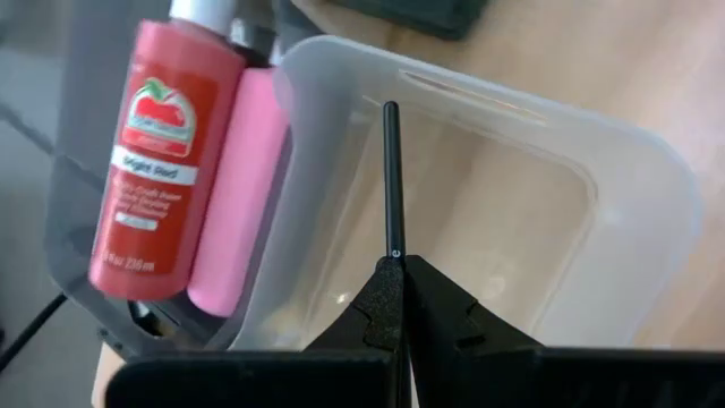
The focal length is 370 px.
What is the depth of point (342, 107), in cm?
19.6
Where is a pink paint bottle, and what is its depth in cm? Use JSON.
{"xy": [257, 125], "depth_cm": 17.8}
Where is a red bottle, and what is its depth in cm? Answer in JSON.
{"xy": [187, 67], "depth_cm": 16.4}
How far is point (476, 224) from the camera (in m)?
0.188
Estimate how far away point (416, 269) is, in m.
0.095
